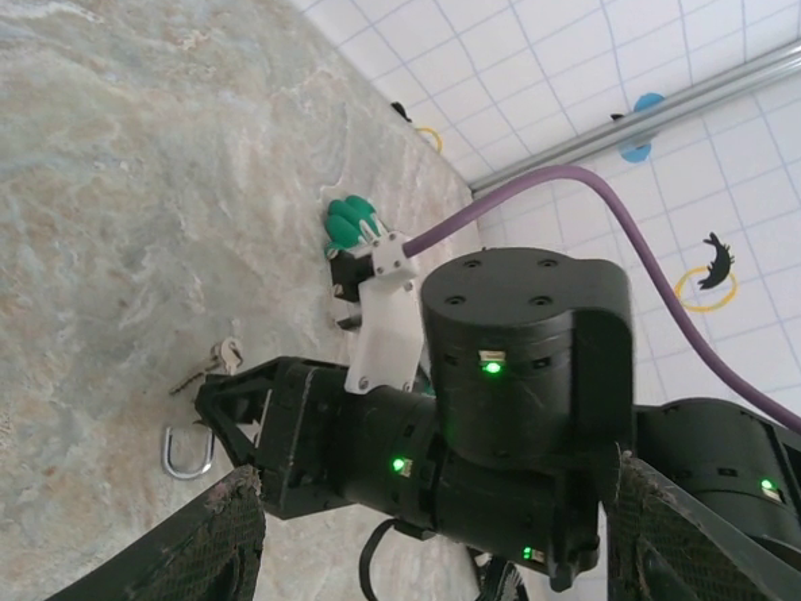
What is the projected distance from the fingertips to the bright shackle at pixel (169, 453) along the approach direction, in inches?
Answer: The axial distance from the jaws to the bright shackle at pixel (169, 453) is 5.9 inches.
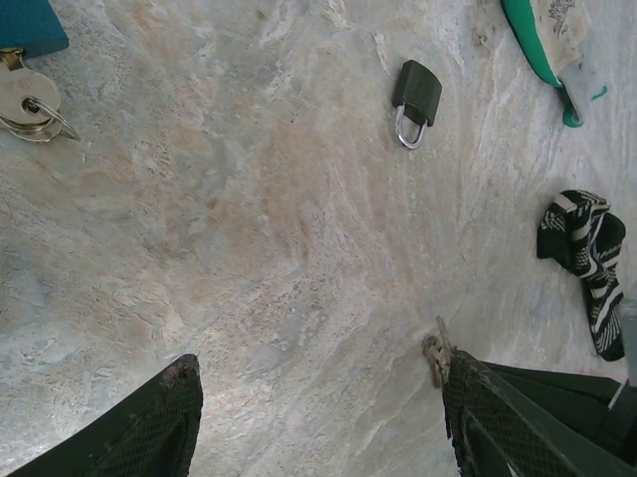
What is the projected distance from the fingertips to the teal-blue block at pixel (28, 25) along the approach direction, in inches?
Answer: The axial distance from the jaws to the teal-blue block at pixel (28, 25) is 2.8 inches.
